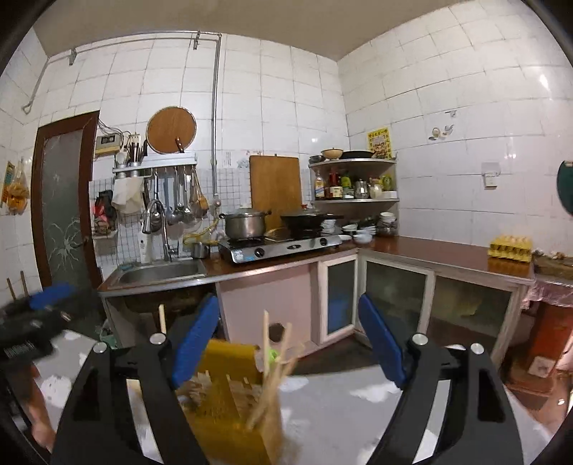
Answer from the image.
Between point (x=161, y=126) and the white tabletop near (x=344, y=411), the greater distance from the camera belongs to point (x=161, y=126).
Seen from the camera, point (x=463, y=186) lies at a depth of 1.15 m.
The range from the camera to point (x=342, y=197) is 1.72 m.
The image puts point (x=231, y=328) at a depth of 1.06 m.
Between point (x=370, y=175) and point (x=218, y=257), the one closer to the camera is point (x=218, y=257).
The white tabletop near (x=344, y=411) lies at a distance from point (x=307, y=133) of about 1.96 m.
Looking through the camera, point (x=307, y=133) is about 1.82 m away.
